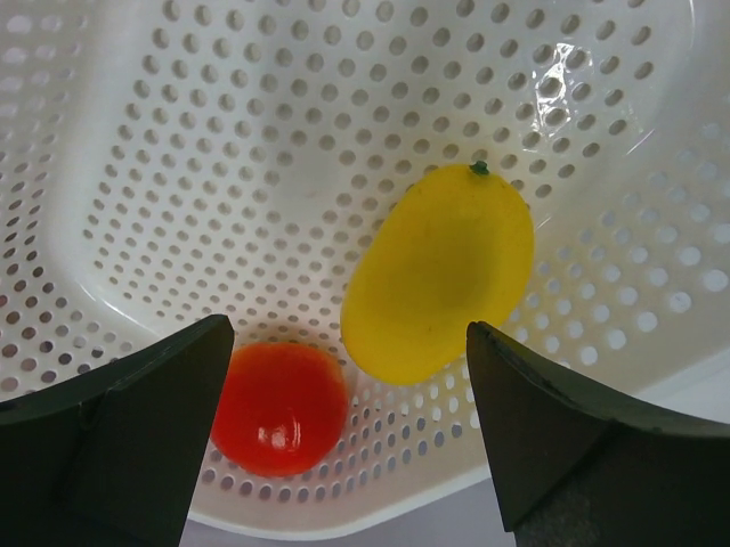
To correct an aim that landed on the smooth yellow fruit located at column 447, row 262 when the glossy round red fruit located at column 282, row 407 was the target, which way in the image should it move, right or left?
Left.
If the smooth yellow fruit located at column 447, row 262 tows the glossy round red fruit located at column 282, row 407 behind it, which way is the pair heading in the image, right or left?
Right.
